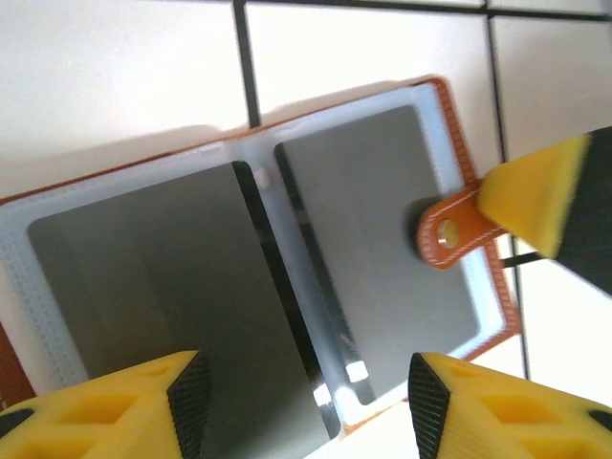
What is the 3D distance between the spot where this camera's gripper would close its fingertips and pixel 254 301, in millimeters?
23

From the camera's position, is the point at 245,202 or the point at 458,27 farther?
the point at 458,27

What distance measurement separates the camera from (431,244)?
0.12 m

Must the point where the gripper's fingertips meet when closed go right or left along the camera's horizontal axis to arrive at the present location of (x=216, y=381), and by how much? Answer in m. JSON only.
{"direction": "left", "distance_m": 0.025}

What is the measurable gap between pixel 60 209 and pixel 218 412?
0.07 metres

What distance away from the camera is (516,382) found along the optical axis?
0.07 m

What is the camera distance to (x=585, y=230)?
0.324 feet

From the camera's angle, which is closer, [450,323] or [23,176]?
[23,176]

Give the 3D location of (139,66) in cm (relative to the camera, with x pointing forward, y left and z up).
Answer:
(10.6, 4.7, 4.7)

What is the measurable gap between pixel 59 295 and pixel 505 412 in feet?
0.33

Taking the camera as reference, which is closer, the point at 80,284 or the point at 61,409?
the point at 61,409

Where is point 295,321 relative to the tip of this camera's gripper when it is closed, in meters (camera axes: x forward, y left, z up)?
(0.014, 0.004, 0.009)

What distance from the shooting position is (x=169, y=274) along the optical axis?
0.10 meters

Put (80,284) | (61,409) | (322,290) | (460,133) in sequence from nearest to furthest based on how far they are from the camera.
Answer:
(61,409) → (80,284) → (322,290) → (460,133)

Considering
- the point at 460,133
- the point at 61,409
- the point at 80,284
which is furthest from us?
the point at 460,133

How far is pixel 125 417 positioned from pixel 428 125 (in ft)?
0.38

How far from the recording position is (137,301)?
0.09 m

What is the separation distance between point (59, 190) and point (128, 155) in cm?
2.1

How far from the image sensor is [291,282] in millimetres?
108

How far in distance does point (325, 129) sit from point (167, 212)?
51mm

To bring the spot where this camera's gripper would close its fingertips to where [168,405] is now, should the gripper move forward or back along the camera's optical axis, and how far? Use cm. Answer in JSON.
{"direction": "back", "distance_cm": 2.4}

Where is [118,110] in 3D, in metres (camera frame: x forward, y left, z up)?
(0.105, 0.052, 0.034)

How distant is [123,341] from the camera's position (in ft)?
0.30

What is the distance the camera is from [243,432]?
0.10 metres

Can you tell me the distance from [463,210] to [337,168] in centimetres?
5.0

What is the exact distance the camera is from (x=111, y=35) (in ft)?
0.34

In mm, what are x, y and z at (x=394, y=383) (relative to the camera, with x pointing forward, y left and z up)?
(125, -30, -51)
